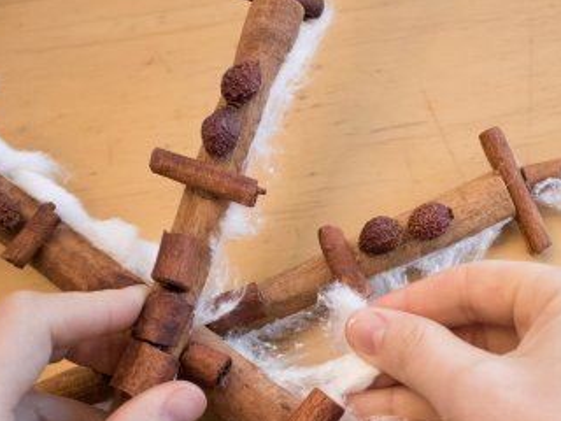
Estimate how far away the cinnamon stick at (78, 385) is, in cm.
30.7
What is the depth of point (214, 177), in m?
0.297
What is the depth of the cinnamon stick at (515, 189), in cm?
32.5
